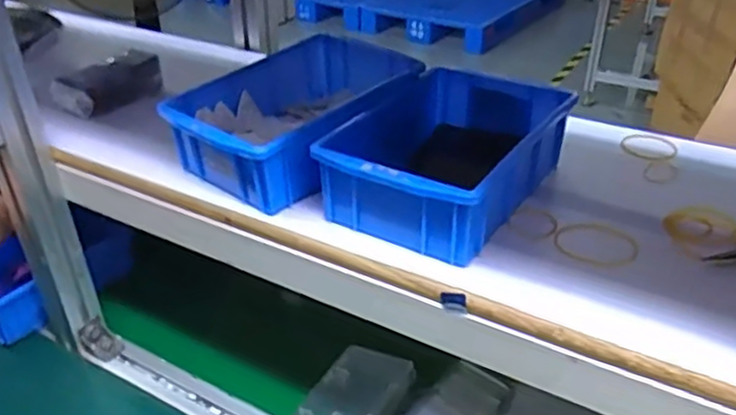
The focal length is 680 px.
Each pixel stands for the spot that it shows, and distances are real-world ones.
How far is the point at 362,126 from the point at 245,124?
138 millimetres

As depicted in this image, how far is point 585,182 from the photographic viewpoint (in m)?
0.580

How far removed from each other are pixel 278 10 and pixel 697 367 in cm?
65.5

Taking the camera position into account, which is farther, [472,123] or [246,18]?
[246,18]

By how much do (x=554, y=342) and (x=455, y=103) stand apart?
0.885 ft

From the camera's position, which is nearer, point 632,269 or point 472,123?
point 632,269

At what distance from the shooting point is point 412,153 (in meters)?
0.593

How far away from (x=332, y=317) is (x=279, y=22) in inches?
18.47

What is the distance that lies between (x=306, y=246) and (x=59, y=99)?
1.153ft

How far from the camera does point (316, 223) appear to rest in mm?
523

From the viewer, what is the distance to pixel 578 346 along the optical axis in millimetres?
422

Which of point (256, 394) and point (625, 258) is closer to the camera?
point (625, 258)

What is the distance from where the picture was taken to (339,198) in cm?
50.7

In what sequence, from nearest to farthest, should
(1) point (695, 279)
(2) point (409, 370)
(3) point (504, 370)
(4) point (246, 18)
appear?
(1) point (695, 279) → (3) point (504, 370) → (2) point (409, 370) → (4) point (246, 18)

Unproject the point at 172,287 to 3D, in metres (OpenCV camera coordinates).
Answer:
(-0.287, 0.117, 0.986)

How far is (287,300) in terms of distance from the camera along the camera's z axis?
107.1 cm

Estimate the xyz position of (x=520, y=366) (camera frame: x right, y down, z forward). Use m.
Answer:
(0.131, 0.138, 0.591)

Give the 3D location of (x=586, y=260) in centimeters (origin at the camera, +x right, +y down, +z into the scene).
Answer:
(15.3, 3.8, 48.7)

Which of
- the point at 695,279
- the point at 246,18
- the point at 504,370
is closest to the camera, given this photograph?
the point at 695,279

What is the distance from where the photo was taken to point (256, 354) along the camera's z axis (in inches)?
41.80

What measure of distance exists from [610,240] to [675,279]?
5.4 cm

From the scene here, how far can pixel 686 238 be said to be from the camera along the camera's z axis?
19.79 inches

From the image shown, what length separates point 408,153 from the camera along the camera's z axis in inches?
23.15
